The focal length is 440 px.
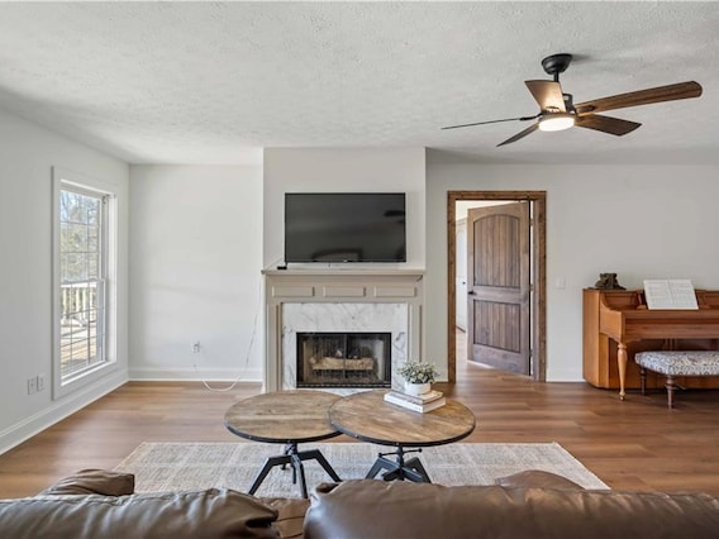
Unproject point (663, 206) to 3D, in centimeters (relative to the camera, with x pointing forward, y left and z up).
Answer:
(489, -330, 68)

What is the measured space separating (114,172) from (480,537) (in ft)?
15.6

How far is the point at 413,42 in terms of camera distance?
2.10 m

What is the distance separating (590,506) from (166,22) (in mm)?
2245

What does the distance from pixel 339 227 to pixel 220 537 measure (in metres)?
3.41

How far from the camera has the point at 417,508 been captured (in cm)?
81

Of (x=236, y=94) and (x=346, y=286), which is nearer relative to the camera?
(x=236, y=94)

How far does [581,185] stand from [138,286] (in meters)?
4.97

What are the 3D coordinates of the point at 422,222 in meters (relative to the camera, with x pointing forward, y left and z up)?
(4.09, -0.58, 0.44)

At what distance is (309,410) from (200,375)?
271 centimetres

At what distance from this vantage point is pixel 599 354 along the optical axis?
15.0ft

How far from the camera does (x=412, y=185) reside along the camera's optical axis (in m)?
4.09

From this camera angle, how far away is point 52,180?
3.44m

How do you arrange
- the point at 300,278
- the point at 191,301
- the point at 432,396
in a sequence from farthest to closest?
1. the point at 191,301
2. the point at 300,278
3. the point at 432,396

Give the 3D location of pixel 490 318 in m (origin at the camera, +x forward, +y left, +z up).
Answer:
(5.53, -1.63, -0.61)

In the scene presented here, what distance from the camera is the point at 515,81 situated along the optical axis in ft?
8.40

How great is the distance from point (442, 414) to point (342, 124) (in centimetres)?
220

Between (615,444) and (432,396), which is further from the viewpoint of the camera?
(615,444)

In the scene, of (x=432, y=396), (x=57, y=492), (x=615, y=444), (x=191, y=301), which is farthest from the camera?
(x=191, y=301)

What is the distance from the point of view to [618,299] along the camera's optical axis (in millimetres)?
4562

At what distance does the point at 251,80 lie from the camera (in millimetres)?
2515

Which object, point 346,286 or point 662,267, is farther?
point 662,267

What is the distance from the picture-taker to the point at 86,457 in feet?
9.35
